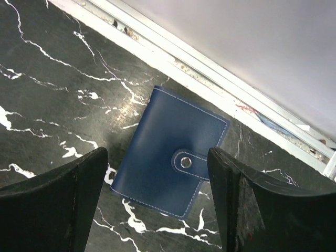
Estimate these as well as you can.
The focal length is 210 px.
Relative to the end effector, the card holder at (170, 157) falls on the right.
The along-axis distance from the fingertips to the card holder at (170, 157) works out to 1.5 cm.
